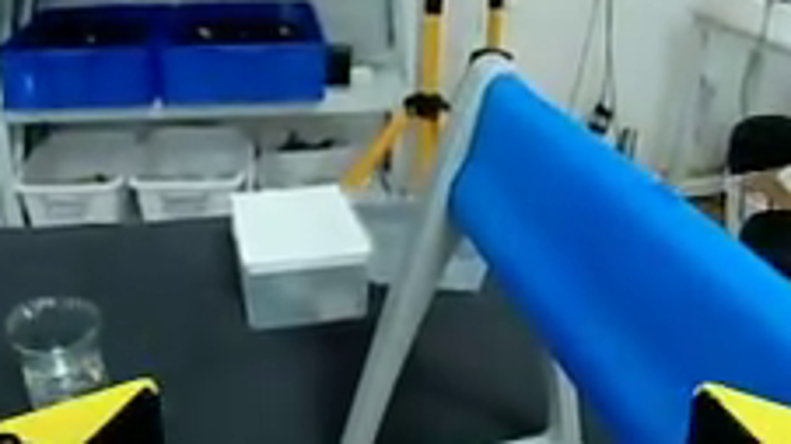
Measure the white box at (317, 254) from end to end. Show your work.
Real span ~ 10.6 cm
Opposite edges: (238, 263), (371, 249)
Span in pixels = sqrt((371 - 238)**2 + (263 - 249)**2) = 134 px
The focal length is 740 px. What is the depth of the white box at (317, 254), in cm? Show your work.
Depth = focal length * real span / span in pixels = 740 * 10.6 / 134 = 58.5 cm
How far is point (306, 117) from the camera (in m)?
2.374
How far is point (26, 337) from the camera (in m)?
0.418
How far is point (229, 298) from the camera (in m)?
0.617
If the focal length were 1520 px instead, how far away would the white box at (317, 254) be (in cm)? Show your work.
Depth = focal length * real span / span in pixels = 1520 * 10.6 / 134 = 120.2 cm
